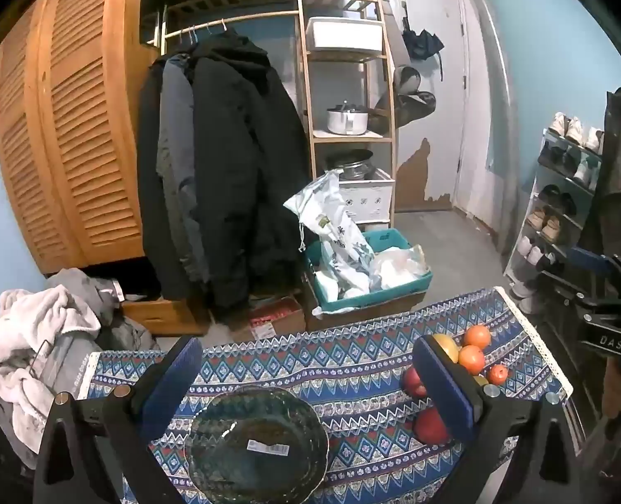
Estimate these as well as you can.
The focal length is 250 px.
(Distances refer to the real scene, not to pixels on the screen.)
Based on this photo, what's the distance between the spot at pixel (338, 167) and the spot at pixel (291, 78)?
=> 45.5 centimeters
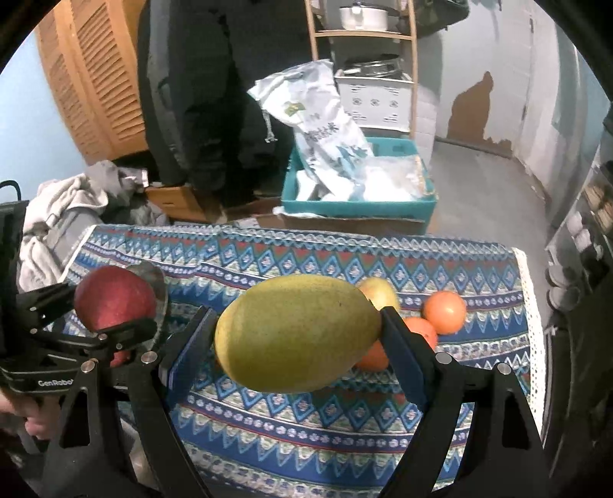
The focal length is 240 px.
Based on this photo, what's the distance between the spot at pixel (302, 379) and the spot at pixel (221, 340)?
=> 4.0 centimeters
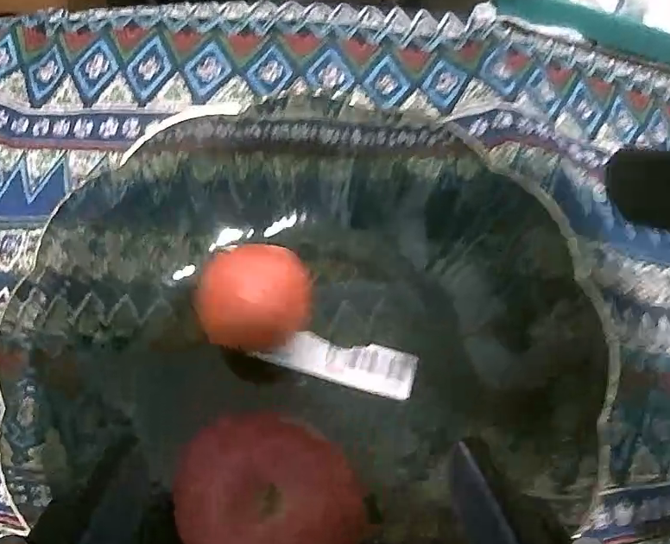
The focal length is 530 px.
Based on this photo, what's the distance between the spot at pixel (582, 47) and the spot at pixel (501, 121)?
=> 13.4 centimeters
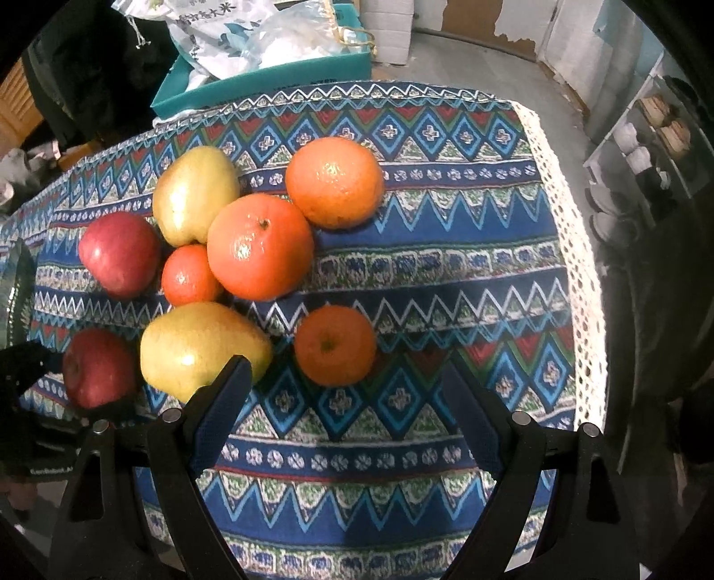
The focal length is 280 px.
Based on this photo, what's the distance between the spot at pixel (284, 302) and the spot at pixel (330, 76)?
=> 33.5 centimeters
